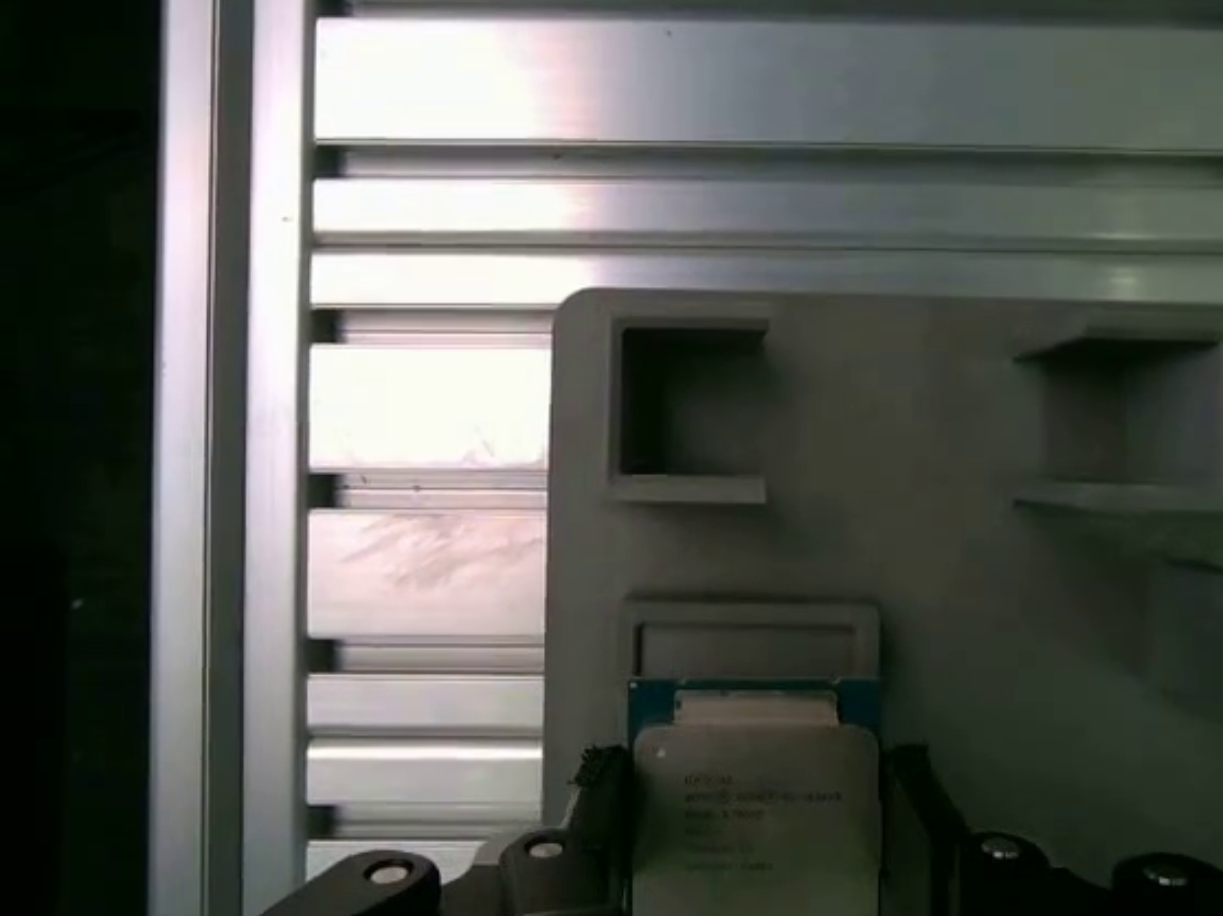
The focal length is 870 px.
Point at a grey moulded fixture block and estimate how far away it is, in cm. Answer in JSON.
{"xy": [1138, 400], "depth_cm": 19.6}
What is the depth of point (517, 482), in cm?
21.1
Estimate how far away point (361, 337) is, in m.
0.21
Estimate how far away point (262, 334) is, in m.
0.21
